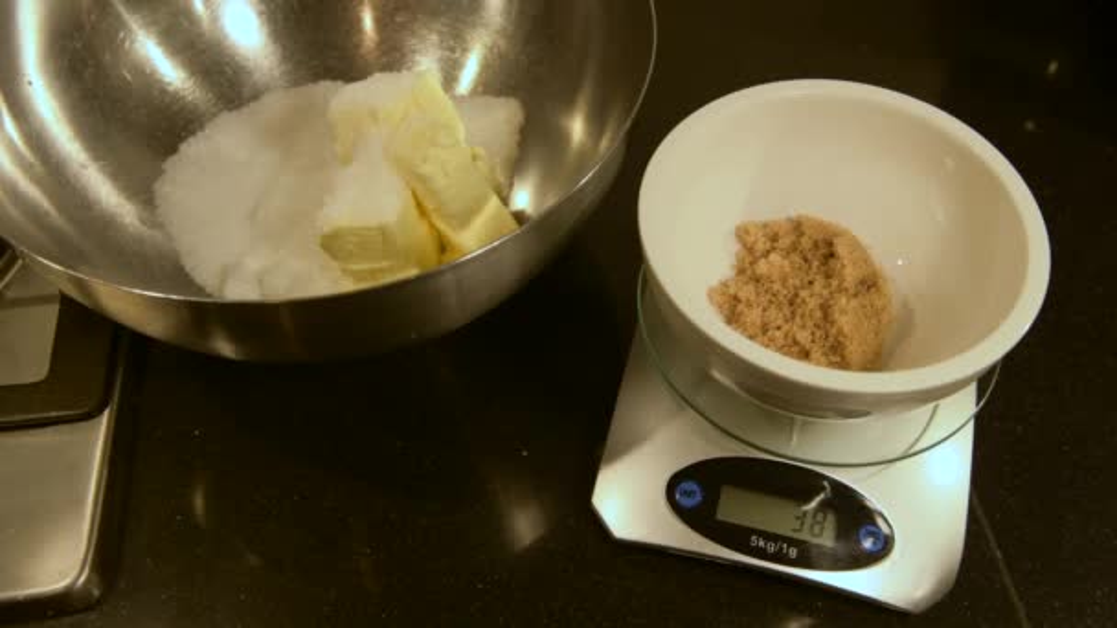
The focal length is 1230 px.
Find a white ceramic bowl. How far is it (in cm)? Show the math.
Position in the image: (868, 191)
Edges: (647, 169), (1044, 294)
Size in the image = √((1044 - 647)² + (294 - 169)²) = 416 px
True size ≈ 19.4 cm
Depth = focal length × true size / size in the image = 1230 × 19.4 / 416 = 57.4 cm
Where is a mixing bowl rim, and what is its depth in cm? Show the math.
Position in the image: (899, 377)
Edges: (642, 182), (1042, 303)
Size in the image = √((1042 - 642)² + (303 - 182)²) = 418 px
True size ≈ 16.9 cm
Depth = focal length × true size / size in the image = 1230 × 16.9 / 418 = 49.7 cm
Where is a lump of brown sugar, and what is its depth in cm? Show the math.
Position in the image: (807, 292)
Edges: (737, 254), (884, 336)
Size in the image = √((884 - 737)² + (336 - 254)²) = 168 px
True size ≈ 7.7 cm
Depth = focal length × true size / size in the image = 1230 × 7.7 / 168 = 56.4 cm
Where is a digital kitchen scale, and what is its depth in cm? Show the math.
Position in the image: (785, 480)
Edges: (609, 436), (965, 527)
Size in the image = √((965 - 609)² + (527 - 436)²) = 367 px
True size ≈ 16.5 cm
Depth = focal length × true size / size in the image = 1230 × 16.5 / 367 = 55.3 cm
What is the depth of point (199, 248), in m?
0.622
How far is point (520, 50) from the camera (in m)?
0.707
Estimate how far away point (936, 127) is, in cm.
57.3
